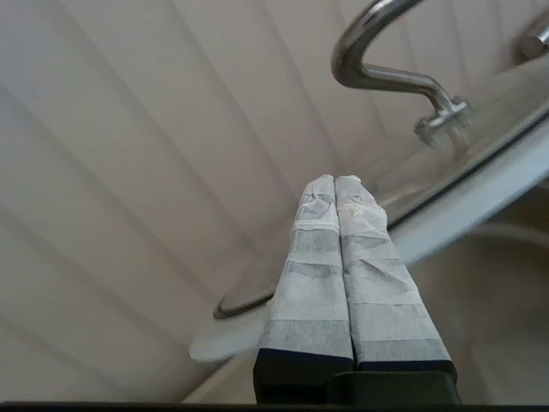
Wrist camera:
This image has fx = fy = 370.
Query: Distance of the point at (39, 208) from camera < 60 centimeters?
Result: Yep
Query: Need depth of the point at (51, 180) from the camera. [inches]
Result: Approximately 13 inches
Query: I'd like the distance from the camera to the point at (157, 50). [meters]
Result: Approximately 0.32 meters
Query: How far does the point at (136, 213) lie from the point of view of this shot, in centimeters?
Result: Approximately 37 centimeters
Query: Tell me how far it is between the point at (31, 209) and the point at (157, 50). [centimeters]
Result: Approximately 17 centimeters
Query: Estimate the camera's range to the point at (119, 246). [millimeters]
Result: Approximately 377 millimeters
